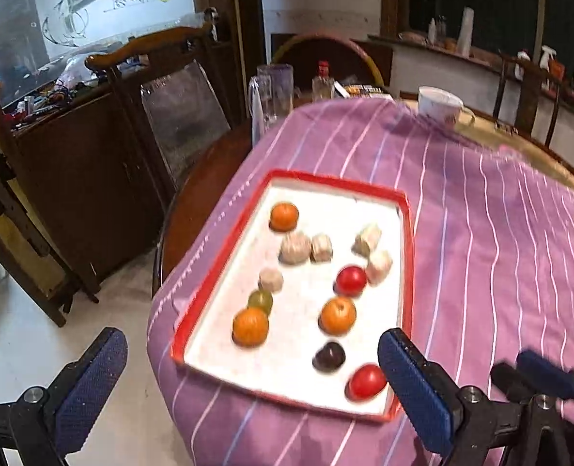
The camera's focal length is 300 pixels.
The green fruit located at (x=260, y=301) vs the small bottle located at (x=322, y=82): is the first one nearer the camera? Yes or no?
Yes.
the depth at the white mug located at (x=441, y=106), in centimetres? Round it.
51 cm.
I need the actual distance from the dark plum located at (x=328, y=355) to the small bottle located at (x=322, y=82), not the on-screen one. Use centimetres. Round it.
68 cm.
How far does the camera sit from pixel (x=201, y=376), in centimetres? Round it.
26 cm.
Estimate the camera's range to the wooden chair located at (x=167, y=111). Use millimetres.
648 mm.
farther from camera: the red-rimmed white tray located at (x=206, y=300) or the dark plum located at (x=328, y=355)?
The red-rimmed white tray.
